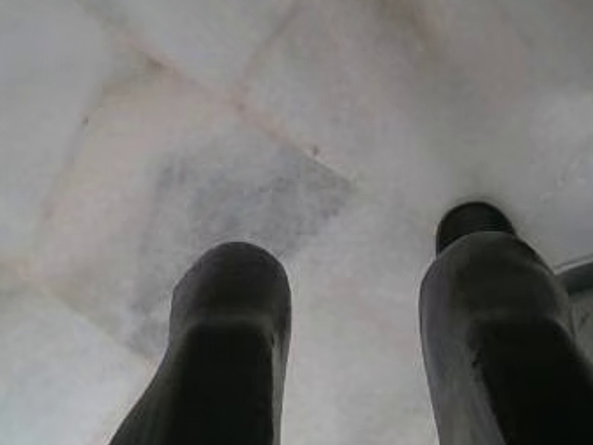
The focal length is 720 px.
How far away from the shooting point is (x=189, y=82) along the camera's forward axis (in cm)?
61.3

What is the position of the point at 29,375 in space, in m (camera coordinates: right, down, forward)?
(-0.250, 0.143, 0.668)

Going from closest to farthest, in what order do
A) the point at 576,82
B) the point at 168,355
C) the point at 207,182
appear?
the point at 168,355
the point at 576,82
the point at 207,182

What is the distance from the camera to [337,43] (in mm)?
588

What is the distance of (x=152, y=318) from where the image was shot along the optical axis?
63.7 centimetres

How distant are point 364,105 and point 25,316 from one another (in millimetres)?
363

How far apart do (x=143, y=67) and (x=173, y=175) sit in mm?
95

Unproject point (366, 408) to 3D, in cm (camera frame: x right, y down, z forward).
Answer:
(5.9, 15.8, 60.5)

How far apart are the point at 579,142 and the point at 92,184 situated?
1.341 ft

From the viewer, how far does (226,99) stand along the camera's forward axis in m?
0.608

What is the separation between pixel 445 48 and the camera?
572 millimetres

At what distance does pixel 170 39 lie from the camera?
614mm

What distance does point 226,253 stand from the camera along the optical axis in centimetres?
9.9

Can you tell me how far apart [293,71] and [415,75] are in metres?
0.099

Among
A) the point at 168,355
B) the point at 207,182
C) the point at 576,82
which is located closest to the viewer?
the point at 168,355

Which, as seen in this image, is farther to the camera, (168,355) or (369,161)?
(369,161)

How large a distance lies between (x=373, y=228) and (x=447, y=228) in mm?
61

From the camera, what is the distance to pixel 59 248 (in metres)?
0.650

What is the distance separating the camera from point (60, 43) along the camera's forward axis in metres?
0.634

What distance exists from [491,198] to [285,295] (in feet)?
1.637

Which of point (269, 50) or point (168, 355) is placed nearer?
point (168, 355)

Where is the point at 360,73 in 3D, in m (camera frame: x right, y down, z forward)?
(0.052, -0.120, 0.585)
